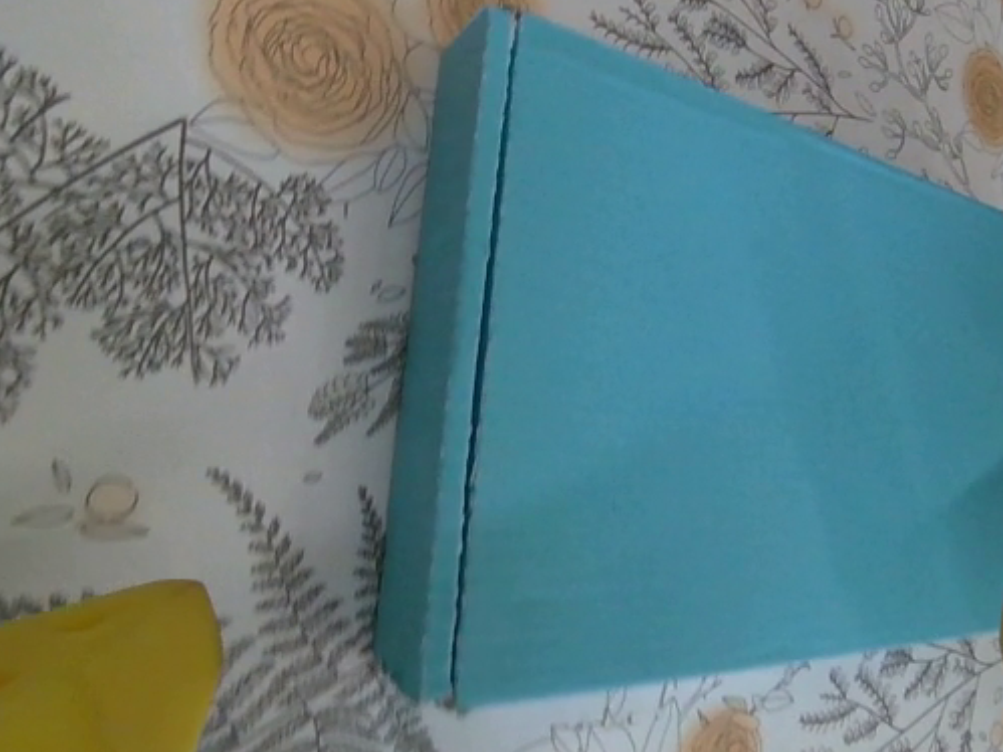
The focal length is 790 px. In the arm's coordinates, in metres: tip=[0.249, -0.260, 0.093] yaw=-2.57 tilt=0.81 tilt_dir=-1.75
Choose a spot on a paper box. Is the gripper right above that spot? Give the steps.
Paper box: at (722, 425)
Spot straight below the gripper: (428, 549)
Error right in the image ≈ 0.068 m
Error up in the image ≈ 0.019 m
Image right, in the arm's axes = (cos(yaw), sin(yaw)) = (cos(-2.57), sin(-2.57)) = (-0.841, -0.541)
Image up, in the arm's axes = (-sin(yaw), cos(yaw)) = (0.541, -0.841)
Move = error right × image right + error up × image up = 0.068 × (-0.841, -0.541) + 0.019 × (0.541, -0.841) = (-0.047, -0.053) m
Goal = tip + move = (0.249, -0.260) + (-0.047, -0.053) = (0.202, -0.313) m
Length of the move = √((-0.047)² + (-0.053)²) = 0.071 m
Lined up (within 0.02 m)? 0.071 ≥ 0.02, so no
